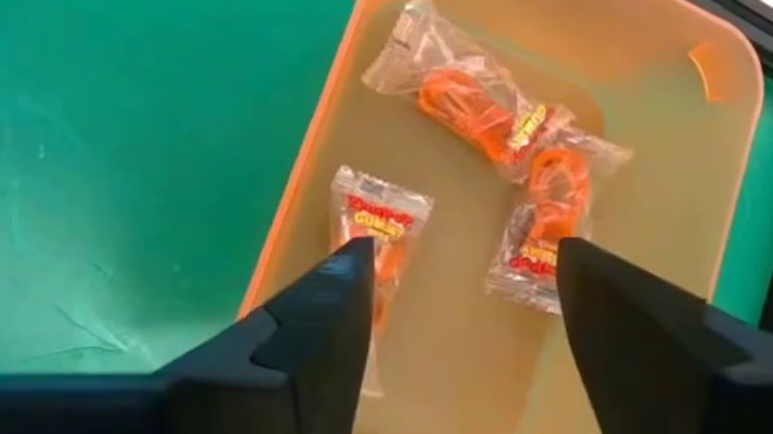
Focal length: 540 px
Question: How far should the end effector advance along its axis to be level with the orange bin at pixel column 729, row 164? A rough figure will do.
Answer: Approximately 7 centimeters

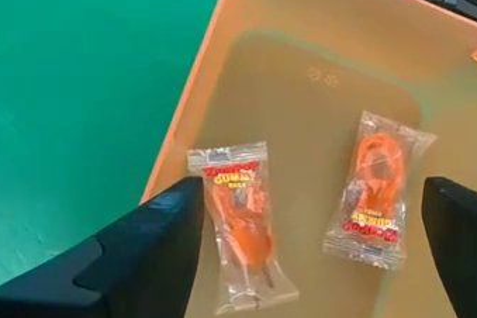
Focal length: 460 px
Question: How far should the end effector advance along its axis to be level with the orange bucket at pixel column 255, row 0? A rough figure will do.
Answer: Approximately 12 centimeters

